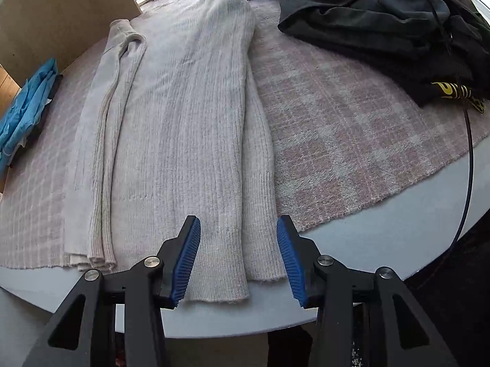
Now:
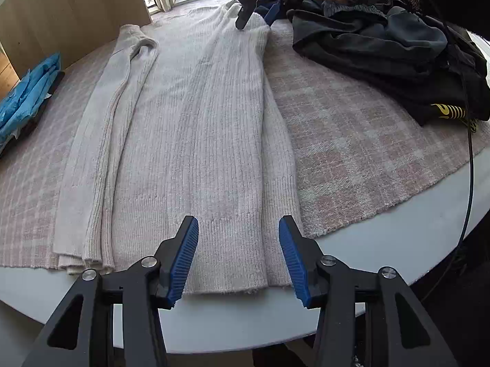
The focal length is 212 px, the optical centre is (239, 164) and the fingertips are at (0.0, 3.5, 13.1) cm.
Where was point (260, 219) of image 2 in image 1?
[237, 218]
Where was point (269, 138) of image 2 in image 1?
[248, 132]
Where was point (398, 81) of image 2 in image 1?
[393, 58]
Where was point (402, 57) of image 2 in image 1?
[396, 31]
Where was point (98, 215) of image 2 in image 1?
[97, 216]
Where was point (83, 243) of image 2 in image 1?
[87, 243]
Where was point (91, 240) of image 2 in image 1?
[93, 240]
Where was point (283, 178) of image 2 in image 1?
[260, 175]
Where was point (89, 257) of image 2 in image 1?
[92, 255]
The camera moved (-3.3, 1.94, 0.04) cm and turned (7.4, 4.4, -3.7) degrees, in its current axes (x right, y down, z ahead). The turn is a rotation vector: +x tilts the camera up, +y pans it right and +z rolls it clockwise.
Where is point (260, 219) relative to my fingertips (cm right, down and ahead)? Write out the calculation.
Same point in image 1: (237, 218)
Lens distortion: small
With the camera's turn undone = (237, 218) rotated by (-7.4, -4.4, 3.7) degrees = (216, 248)
Shift in x = 216 - 260 = -44 px
Pixels from centre = 216 - 239 = -23 px
Depth = (focal length × move right - pixels from centre × move ahead) / shift = (212 × (-3.3) - (-23) × 0.04) / (-44) = (-699.6 - (-0.92)) / (-44) = -698.68 / (-44) = 15.9 cm
Right of the camera = (x - centre x) × depth / focal length = (260 - 239) × 15.9 / 212 = 1.6 cm
Down from the camera = (y - centre y) × depth / focal length = (219 - 164) × 15.9 / 212 = 4.1 cm
From the fingertips = (right, down, depth) - fingertips = (1.6, 4.1, 15.9) - (0.0, 3.5, 13.1) = (1.6, 0.6, 2.8) cm
Is that point where the fingertips would close? no
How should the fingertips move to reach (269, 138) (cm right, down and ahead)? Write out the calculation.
Same point in image 1: (248, 132)
Lens distortion: small
With the camera's turn undone = (248, 132) rotated by (-7.4, -4.4, 3.7) degrees = (233, 160)
Shift in x = 233 - 269 = -36 px
Pixels from centre = 233 - 239 = -6 px
Depth = (focal length × move right - pixels from centre × move ahead) / shift = (212 × (-3.3) - (-6) × 0.04) / (-36) = (-699.6 - (-0.24)) / (-36) = -699.36 / (-36) = 19.4 cm
Right of the camera = (x - centre x) × depth / focal length = (269 - 239) × 19.4 / 212 = 2.7 cm
Down from the camera = (y - centre y) × depth / focal length = (138 - 164) × 19.4 / 212 = -2.4 cm
From the fingertips = (right, down, depth) - fingertips = (2.7, -2.4, 19.4) - (0.0, 3.5, 13.1) = (2.7, -5.9, 6.3) cm
Is that point where the fingertips would close? no
